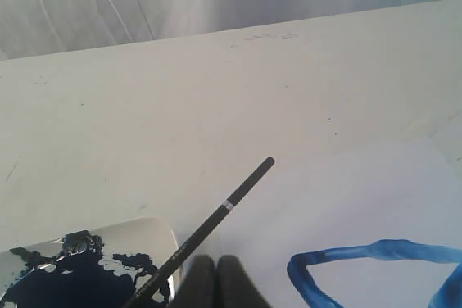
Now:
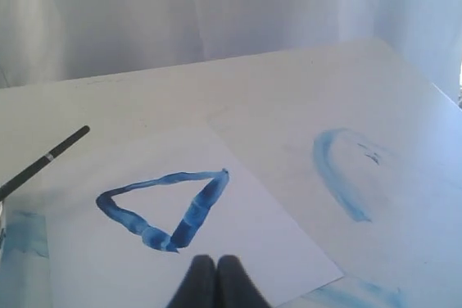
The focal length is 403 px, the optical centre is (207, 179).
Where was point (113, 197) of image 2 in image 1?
[309, 268]
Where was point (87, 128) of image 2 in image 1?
[270, 160]
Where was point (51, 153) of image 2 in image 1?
[229, 201]
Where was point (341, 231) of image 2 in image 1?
out of view
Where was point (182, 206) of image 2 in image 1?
out of view
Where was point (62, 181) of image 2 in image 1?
[239, 222]
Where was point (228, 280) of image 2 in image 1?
on the gripper
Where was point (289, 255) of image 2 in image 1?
out of view
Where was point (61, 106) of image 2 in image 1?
[219, 80]
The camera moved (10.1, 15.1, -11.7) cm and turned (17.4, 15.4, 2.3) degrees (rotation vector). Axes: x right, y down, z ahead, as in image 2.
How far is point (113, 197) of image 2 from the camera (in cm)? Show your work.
In image 1: (309, 268)
Lens distortion: small
Corrected for the turn = (309, 268) rotated by (-17.4, -15.4, -2.3) degrees = (210, 402)
Shift in y = 402 - 197 = 205 px
Pixels from centre = 402 - 179 = 223 px
Depth = (focal length · move down - pixels from centre · move ahead) / shift = (403 · 15.1 - 223 · (-11.7)) / 205 = (6085.3 - (-2609.1)) / 205 = 8694.4 / 205 = 42.4 cm
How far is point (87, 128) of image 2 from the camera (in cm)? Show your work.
In image 1: (270, 160)
Lens distortion: small
Corrected for the turn = (270, 160) rotated by (-17.4, -15.4, -2.3) degrees = (162, 285)
Shift in y = 285 - 128 = 157 px
Pixels from centre = 285 - 179 = 106 px
Depth = (focal length · move down - pixels from centre · move ahead) / shift = (403 · 15.1 - 106 · (-11.7)) / 157 = (6085.3 - (-1240.2)) / 157 = 7325.5 / 157 = 46.7 cm
